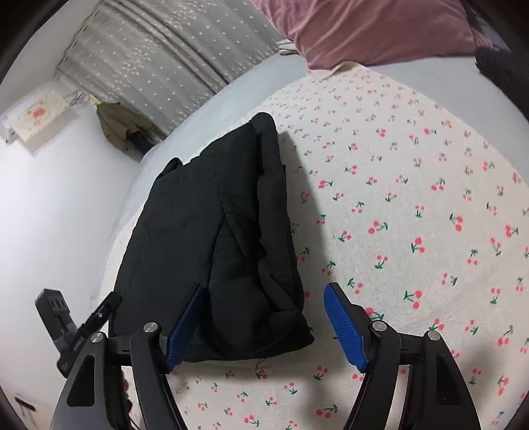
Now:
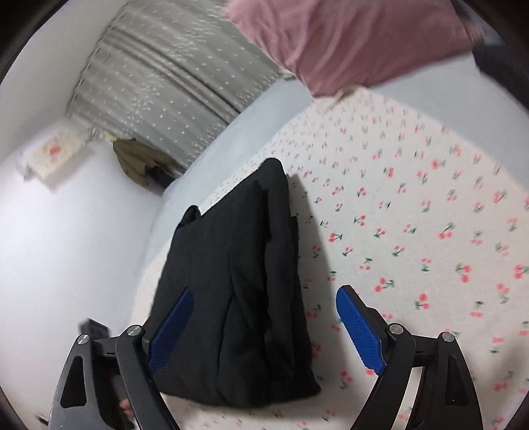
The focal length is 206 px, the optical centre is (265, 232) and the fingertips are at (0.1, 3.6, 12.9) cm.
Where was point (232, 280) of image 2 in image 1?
[222, 206]
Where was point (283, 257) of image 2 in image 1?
[278, 190]
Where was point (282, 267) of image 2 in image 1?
[278, 199]
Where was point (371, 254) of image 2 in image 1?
[363, 199]
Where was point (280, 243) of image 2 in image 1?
[275, 177]
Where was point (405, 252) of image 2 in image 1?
[398, 198]
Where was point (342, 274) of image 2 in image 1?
[332, 217]
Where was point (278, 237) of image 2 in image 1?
[272, 172]
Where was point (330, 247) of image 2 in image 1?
[320, 193]
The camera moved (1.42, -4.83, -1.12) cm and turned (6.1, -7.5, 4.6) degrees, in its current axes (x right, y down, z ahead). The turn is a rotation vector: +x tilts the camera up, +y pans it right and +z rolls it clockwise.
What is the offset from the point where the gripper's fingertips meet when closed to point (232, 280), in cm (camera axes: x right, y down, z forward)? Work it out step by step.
Same point in image 1: (222, 206)
Lens distortion: small
With the camera's turn undone = (222, 206) rotated by (-6.1, 7.5, -4.6) degrees = (249, 231)
Disparity in y = 231 − 280 = -49 px
Pixels from centre = 231 − 232 = -1 px
Depth = (focal length × move down − pixels from centre × move ahead) / disparity = (206 × (-4.83) − (-1) × (-1.12)) / (-49) = (-994.98 − 1.12) / (-49) = -996.1 / (-49) = 20.3 cm
Right of the camera ≈ -3.3 cm
Down from the camera ≈ 4.9 cm
From the fingertips = (right, down, depth) − fingertips = (-3.3, 4.9, 20.3) − (0.1, 3.6, 12.9) = (-3.4, 1.3, 7.4) cm
If I closed now, would that point be between the fingertips? no
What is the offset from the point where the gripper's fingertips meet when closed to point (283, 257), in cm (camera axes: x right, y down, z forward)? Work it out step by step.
Same point in image 1: (278, 190)
Lens distortion: small
With the camera's turn undone = (278, 190) rotated by (-6.1, 7.5, -4.6) degrees = (302, 210)
Disparity in y = 210 − 257 = -47 px
Pixels from centre = 210 − 232 = -22 px
Depth = (focal length × move down − pixels from centre × move ahead) / disparity = (206 × (-4.83) − (-22) × (-1.12)) / (-47) = (-994.98 − 24.64) / (-47) = -1019.62 / (-47) = 21.7 cm
Right of the camera = (x − centre x) × depth / focal length = (283 − 265) × 21.7 / 206 = 1.9 cm
Down from the camera = (y − centre y) × depth / focal length = (257 − 232) × 21.7 / 206 = 2.6 cm
From the fingertips = (right, down, depth) − fingertips = (1.9, 2.6, 21.7) − (0.1, 3.6, 12.9) = (1.8, -1.0, 8.8) cm
If I closed now, would that point be between the fingertips? no
